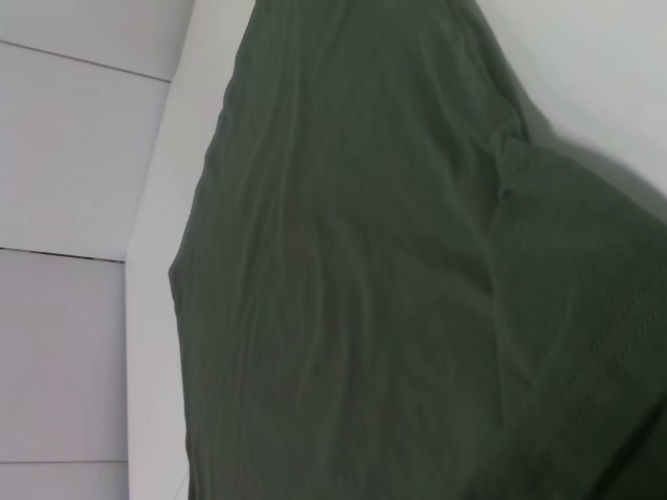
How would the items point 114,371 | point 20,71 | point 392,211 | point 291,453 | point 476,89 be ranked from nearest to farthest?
point 476,89 → point 392,211 → point 291,453 → point 20,71 → point 114,371

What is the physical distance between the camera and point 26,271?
1138mm

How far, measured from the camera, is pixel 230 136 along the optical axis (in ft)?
2.140

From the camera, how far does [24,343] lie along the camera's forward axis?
3.453 ft

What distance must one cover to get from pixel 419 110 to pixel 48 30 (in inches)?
30.25

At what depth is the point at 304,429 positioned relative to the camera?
1.315 ft

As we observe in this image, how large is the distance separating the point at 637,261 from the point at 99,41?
0.906 m

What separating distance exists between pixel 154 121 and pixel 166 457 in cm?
54.9

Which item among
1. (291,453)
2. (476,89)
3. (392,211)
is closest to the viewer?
(476,89)

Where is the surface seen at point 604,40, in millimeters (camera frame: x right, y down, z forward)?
(90, -72, 217)

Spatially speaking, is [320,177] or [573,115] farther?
[320,177]

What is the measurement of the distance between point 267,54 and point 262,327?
246 millimetres

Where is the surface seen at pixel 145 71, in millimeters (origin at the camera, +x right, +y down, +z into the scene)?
(-297, -276, 974)

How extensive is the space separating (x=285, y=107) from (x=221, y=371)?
0.817 ft

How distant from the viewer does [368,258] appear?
350 millimetres

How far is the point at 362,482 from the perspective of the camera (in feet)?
1.069

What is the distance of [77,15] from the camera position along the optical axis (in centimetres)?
88.9

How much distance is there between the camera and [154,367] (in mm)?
881

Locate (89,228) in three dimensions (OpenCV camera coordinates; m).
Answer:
(-0.458, -0.042, 1.163)

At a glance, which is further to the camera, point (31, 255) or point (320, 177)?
point (31, 255)

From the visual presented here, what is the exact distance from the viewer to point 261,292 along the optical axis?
0.511m

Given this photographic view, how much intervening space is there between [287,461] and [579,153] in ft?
0.953

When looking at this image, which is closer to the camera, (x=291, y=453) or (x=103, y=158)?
(x=291, y=453)
